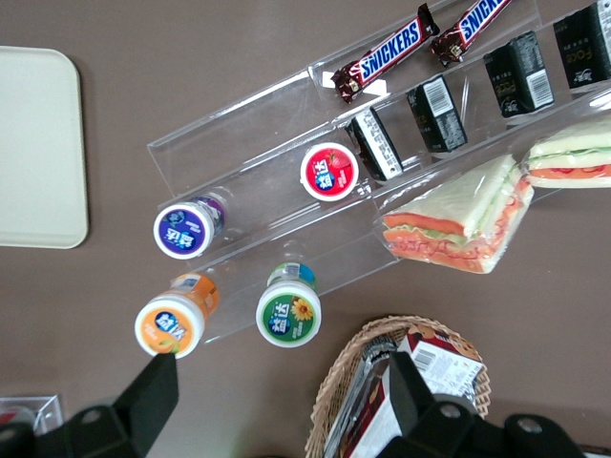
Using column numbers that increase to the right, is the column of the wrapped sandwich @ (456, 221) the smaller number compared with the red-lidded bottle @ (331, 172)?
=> no
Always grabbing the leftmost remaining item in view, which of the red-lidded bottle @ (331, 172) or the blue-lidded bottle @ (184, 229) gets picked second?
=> the red-lidded bottle
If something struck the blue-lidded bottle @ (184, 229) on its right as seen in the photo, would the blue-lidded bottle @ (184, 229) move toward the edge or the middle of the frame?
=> the edge
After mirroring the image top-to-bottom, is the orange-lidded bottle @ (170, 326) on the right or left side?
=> left
